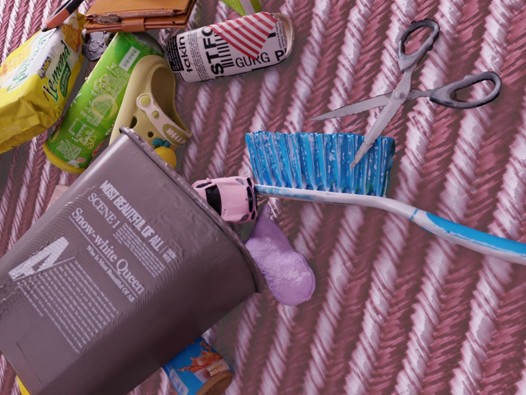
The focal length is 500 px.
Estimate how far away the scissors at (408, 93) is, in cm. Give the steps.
Edges: (324, 119), (430, 19)
Real size across the view ≈ 14.1 cm
Size in pixels = √((430 − 324)² + (119 − 19)²) = 146 px
Depth = focal length × real size / size in pixels = 500 × 14.1 / 146 = 48.3 cm
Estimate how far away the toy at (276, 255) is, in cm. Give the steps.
Edges: (260, 213), (309, 299)
Real size across the view ≈ 11.0 cm
Size in pixels = √((309 − 260)² + (299 − 213)²) = 99 px
Depth = focal length × real size / size in pixels = 500 × 11.0 / 99 = 55.6 cm
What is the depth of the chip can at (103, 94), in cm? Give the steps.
Edges: (147, 33), (57, 166)
Real size across the view ≈ 22.7 cm
Size in pixels = √((147 − 57)² + (166 − 33)²) = 161 px
Depth = focal length × real size / size in pixels = 500 × 22.7 / 161 = 70.5 cm
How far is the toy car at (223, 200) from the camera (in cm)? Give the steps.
Edges: (191, 186), (254, 186)
Real size across the view ≈ 7.2 cm
Size in pixels = 254 − 191 = 63 px
Depth = focal length × real size / size in pixels = 500 × 7.2 / 63 = 57.1 cm
